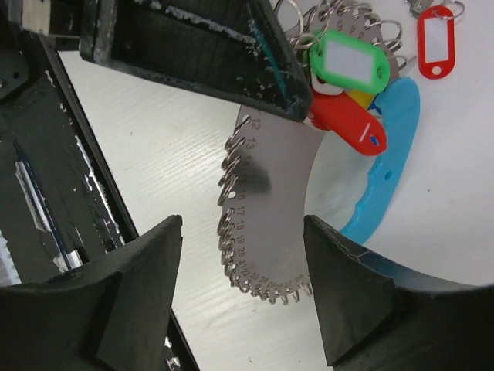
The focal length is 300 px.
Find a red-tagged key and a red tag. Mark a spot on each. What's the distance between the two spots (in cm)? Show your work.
Red-tagged key: at (338, 114), depth ~ 13.0 cm
Red tag: at (436, 30), depth ~ 20.3 cm
Gap in the image plane ~ 11.7 cm
Depth gap = 20.3 - 13.0 = 7.3 cm
Total distance = sqrt(gap in the image plane**2 + depth gap**2) = sqrt(11.7**2 + 7.3**2) = 13.8 cm
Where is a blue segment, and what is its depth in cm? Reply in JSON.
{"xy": [398, 102], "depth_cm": 16.5}
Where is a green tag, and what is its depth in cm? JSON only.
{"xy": [347, 62], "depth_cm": 12.8}
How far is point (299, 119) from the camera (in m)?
0.12
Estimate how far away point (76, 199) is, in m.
0.27
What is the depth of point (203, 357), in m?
0.24
